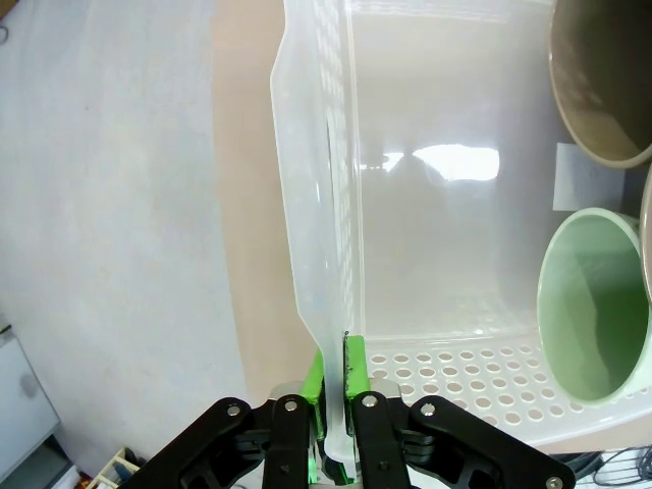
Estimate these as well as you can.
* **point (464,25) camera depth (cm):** 16.4
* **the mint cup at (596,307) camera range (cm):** 15.3
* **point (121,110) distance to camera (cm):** 122.9
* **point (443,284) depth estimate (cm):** 21.3
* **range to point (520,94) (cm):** 17.2
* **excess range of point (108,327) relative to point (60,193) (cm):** 24.4
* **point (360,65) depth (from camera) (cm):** 19.3
